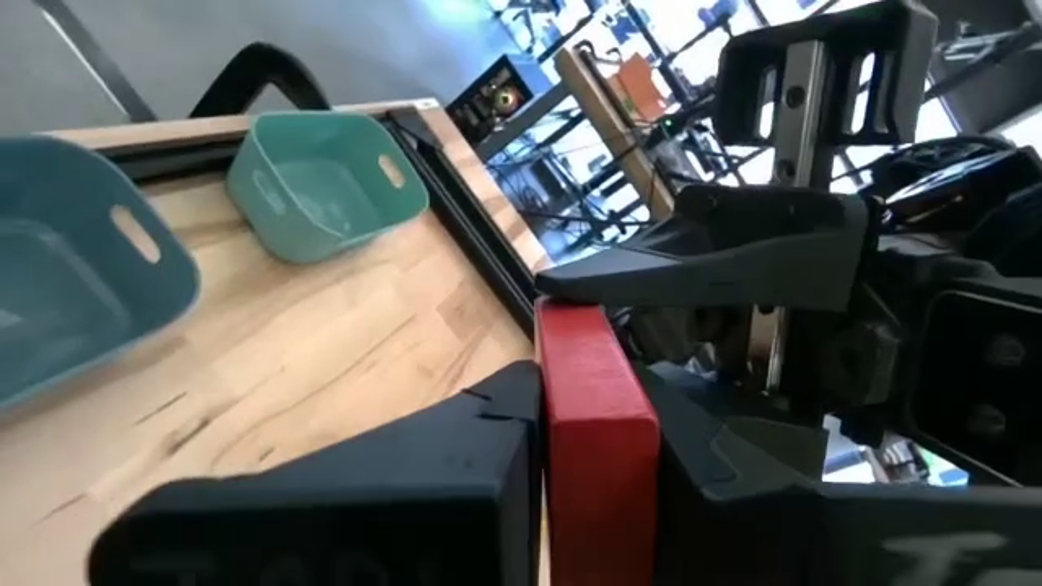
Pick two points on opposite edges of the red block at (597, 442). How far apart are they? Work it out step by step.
True size ≈ 1.5 cm
Edge pixels: (549, 445), (658, 439)
Apparent size = √((658 - 549)² + (445 - 439)²) = 109 px
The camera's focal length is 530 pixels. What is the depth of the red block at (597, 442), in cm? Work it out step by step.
Distance = focal length · true size / apparent size = 530 · 1.5 / 109 = 7.3 cm
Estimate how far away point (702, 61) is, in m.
3.500
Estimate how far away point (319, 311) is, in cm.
40.1
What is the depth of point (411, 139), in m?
0.599
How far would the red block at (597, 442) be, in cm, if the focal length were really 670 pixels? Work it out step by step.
Distance = focal length · true size / apparent size = 670 · 1.5 / 109 = 9.2 cm
